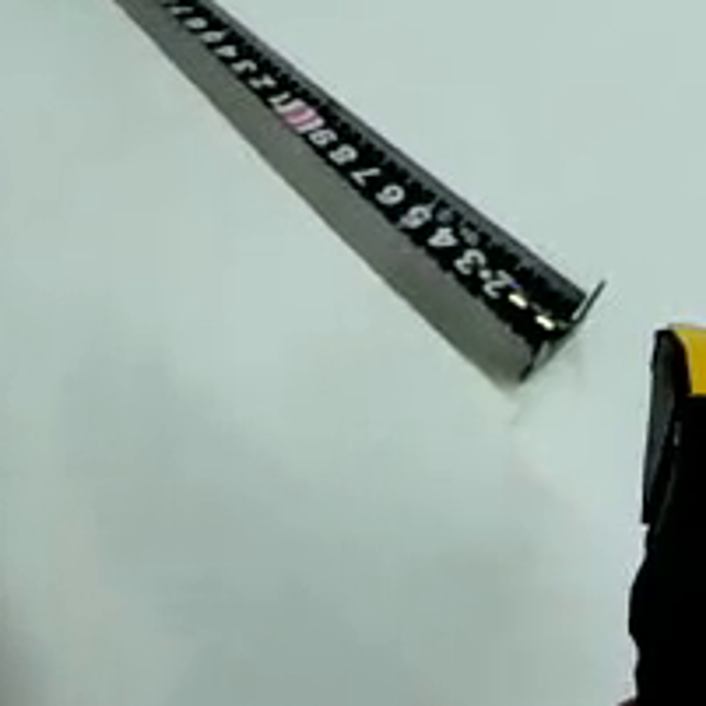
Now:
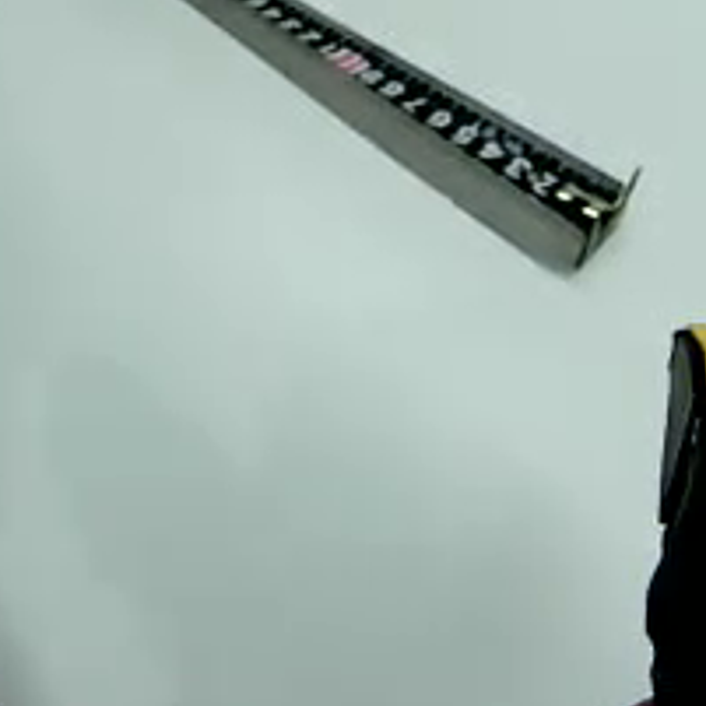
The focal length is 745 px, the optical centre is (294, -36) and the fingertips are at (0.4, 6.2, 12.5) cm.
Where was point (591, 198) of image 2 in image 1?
[546, 308]
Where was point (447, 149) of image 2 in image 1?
[394, 231]
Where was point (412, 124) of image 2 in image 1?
[359, 198]
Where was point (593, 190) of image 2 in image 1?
[550, 299]
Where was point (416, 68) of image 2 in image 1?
[373, 132]
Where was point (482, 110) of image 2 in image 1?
[440, 190]
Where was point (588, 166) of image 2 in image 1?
[549, 269]
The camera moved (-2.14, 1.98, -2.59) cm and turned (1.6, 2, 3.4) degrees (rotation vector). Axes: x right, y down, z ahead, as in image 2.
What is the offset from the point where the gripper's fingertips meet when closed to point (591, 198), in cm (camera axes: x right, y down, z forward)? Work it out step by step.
Match in image 1: (546, 308)
Lens distortion: too large to triangulate
Depth by eye: about 18.6 cm
Right of the camera: about 8.2 cm
Down from the camera: about 6.4 cm
Offset = (right, down, depth) - fingertips = (8.2, 6.4, 18.6) - (0.4, 6.2, 12.5) = (7.8, 0.2, 6.1) cm
Would closing now pinch that exact spot? no
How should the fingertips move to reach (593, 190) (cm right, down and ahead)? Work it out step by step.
Match in image 1: (550, 299)
Lens distortion: too large to triangulate
Depth by eye: about 18.8 cm
Right of the camera: about 8.3 cm
Down from the camera: about 6.3 cm
Offset = (right, down, depth) - fingertips = (8.3, 6.3, 18.8) - (0.4, 6.2, 12.5) = (7.9, 0.1, 6.3) cm
Would closing now pinch that exact spot? no
